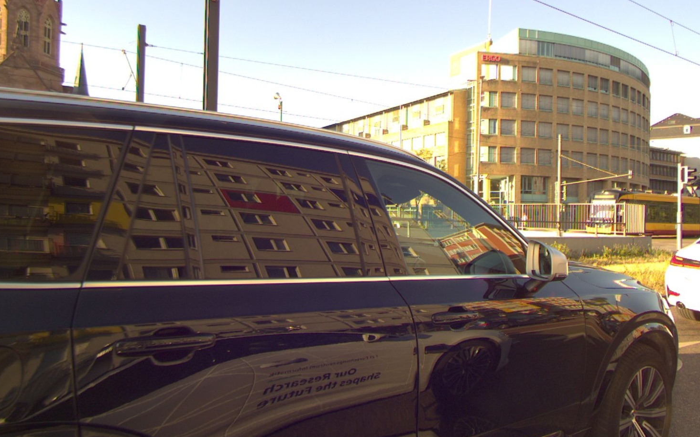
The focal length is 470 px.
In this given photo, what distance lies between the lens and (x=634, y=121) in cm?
7714

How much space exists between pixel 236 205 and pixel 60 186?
0.51 meters

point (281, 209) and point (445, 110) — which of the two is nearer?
point (281, 209)

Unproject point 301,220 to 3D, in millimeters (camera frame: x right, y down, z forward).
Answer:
(-169, 7, 1610)

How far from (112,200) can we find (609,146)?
8004 centimetres

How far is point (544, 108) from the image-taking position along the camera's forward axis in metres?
64.9

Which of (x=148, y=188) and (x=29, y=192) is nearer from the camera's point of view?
(x=29, y=192)

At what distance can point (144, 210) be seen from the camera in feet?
4.40

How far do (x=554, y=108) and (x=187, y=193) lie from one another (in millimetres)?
71524

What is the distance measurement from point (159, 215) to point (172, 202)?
7cm

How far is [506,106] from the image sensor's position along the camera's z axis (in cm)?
6335

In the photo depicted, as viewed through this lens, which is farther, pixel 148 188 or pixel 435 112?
pixel 435 112

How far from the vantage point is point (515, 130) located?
209ft

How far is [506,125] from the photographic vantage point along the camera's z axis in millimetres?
63623

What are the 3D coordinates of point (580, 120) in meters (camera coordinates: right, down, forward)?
(31.90, -13.22, 67.34)

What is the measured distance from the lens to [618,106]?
239 feet

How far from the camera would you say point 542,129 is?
6518 centimetres

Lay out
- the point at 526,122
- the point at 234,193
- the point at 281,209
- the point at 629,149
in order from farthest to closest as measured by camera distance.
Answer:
the point at 629,149
the point at 526,122
the point at 281,209
the point at 234,193

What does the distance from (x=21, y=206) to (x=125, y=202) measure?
257 mm

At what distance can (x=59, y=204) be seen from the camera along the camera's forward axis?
4.09 feet

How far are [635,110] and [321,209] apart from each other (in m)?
88.7

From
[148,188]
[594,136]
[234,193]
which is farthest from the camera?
[594,136]

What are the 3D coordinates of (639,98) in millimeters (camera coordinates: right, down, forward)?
(46888, -18974, 79333)
